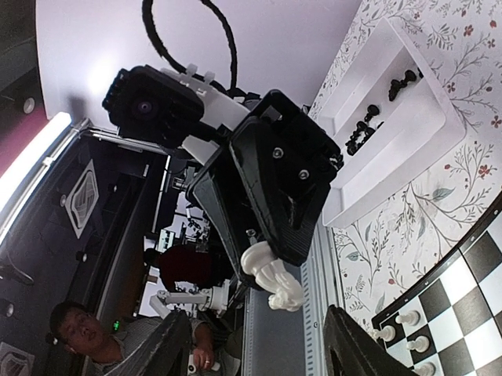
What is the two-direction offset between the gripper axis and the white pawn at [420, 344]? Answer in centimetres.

About 15 cm right and 12 cm down.

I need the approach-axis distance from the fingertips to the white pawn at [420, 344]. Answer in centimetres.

4 cm.

